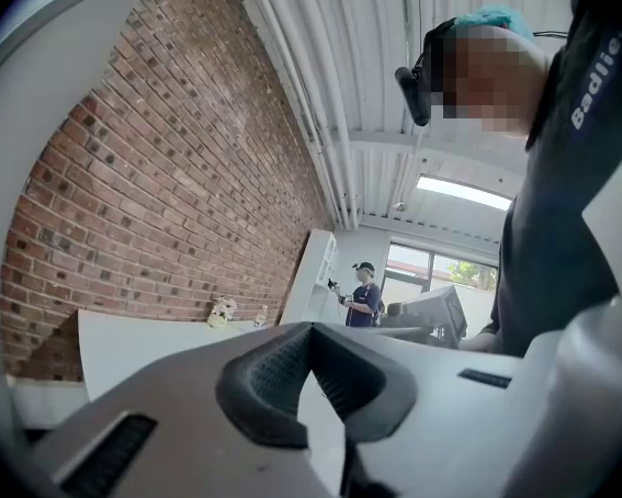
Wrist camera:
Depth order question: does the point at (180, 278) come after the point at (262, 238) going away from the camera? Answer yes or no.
No
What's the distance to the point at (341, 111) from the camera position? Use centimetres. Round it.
115 centimetres
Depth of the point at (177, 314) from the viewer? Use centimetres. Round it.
74 centimetres
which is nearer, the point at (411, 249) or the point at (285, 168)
The point at (285, 168)
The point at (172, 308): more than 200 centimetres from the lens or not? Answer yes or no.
No
